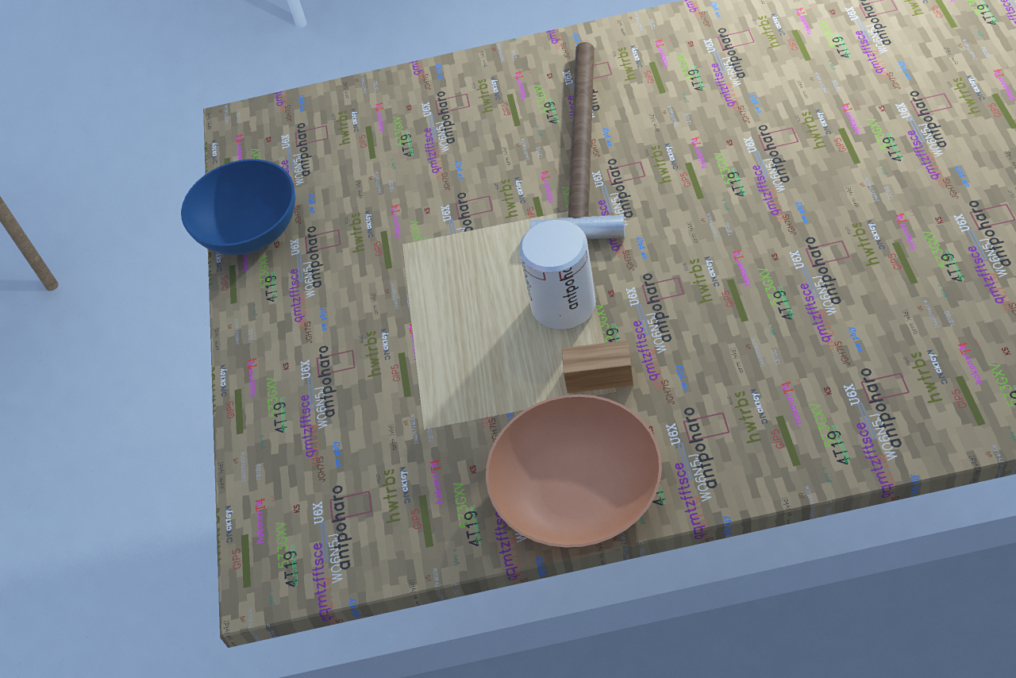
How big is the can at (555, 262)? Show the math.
Real size: about 12.4 cm
Opposite edges: (549, 221), (566, 328)
Size in the image = sqrt((566 - 549)^2 + (328 - 221)^2) = 108 px
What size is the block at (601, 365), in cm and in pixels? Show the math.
Real size: about 7.1 cm
Opposite edges: (564, 370), (630, 362)
Size in the image = sqrt((630 - 564)^2 + (370 - 362)^2) = 66 px
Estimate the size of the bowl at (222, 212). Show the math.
Real size: about 14.1 cm
Opposite edges: (183, 222), (294, 194)
Size in the image = sqrt((294 - 183)^2 + (222 - 194)^2) = 114 px
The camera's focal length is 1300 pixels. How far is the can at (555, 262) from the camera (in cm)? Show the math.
Distance = focal length * real size / size in the image = 1300 * 12.4 / 108 = 149.3 cm
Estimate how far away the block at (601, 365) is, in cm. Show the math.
Distance = focal length * real size / size in the image = 1300 * 7.1 / 66 = 139.8 cm
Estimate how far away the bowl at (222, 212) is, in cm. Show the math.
Distance = focal length * real size / size in the image = 1300 * 14.1 / 114 = 160.8 cm
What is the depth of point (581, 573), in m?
2.206
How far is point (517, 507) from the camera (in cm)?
131.6
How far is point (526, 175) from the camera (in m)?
1.614
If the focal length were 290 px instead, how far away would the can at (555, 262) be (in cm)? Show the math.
Distance = focal length * real size / size in the image = 290 * 12.4 / 108 = 33.3 cm
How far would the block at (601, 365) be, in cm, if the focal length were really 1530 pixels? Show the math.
Distance = focal length * real size / size in the image = 1530 * 7.1 / 66 = 164.6 cm
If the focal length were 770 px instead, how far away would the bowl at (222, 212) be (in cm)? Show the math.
Distance = focal length * real size / size in the image = 770 * 14.1 / 114 = 95.2 cm
